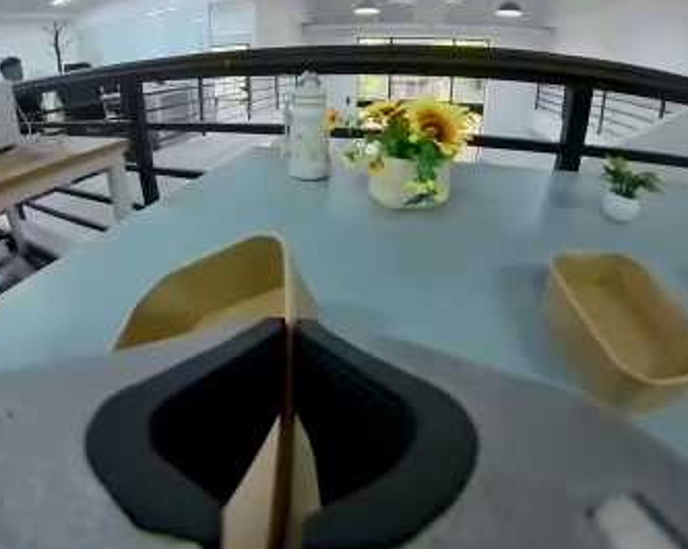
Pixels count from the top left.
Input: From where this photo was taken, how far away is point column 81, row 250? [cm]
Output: About 33 cm.
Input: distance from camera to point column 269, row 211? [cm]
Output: Roughly 45 cm.
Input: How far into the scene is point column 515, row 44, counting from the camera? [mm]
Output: It's about 4726 mm away.
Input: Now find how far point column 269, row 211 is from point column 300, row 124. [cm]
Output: Looks like 18 cm.
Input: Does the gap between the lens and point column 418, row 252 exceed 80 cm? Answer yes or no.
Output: no
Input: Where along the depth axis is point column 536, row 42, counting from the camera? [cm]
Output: Roughly 453 cm from the viewpoint.
